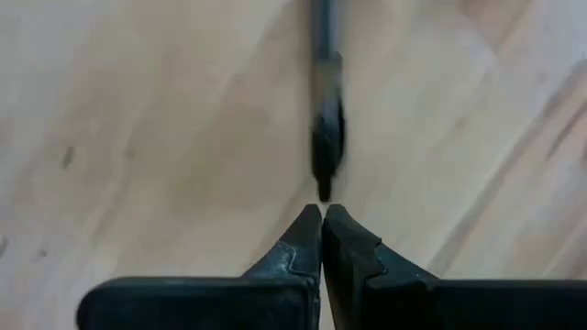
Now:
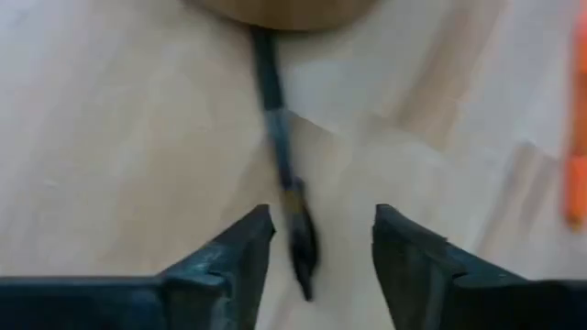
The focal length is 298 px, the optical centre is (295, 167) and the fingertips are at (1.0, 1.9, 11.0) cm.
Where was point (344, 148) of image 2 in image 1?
[393, 31]
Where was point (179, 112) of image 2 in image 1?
out of view
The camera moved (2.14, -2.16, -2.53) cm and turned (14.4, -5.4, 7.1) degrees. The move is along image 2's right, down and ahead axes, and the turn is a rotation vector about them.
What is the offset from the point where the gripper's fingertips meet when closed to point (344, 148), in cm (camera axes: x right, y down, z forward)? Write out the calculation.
Same point in image 1: (393, 31)
Lens distortion: small
Without the rotation = (393, 31) rotated by (-14.4, 5.4, -7.1) degrees = (403, 99)
Shift in x = 403 - 344 = 59 px
Pixels from centre = 403 - 295 = 108 px
Depth = (focal length · move right - pixels from centre · move ahead) / shift = (298 · 2.14 - 108 · (-2.53)) / 59 = (637.72 - (-273.24)) / 59 = 910.96 / 59 = 15.4 cm
Right of the camera = (x - centre x) · depth / focal length = (344 - 295) · 15.4 / 298 = 2.5 cm
Down from the camera = (y - centre y) · depth / focal length = (148 - 167) · 15.4 / 298 = -1.0 cm
From the fingertips = (right, down, depth) - fingertips = (2.5, -1.0, 15.4) - (1.0, 1.9, 11.0) = (1.5, -2.9, 4.4) cm
Between the fingers? no
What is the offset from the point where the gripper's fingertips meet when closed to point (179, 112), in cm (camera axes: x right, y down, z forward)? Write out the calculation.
Same point in image 1: out of view, so can't triangulate
Estimated depth ≈ 13.2 cm
Right of the camera = (x - centre x) · depth / focal length = (179 - 295) · 13.2 / 298 = -5.1 cm
Down from the camera = (y - centre y) · depth / focal length = (112 - 167) · 13.2 / 298 = -2.4 cm
From the fingertips = (right, down, depth) - fingertips = (-5.1, -2.4, 13.2) - (1.0, 1.9, 11.0) = (-6.1, -4.3, 2.2) cm
Between the fingers? no
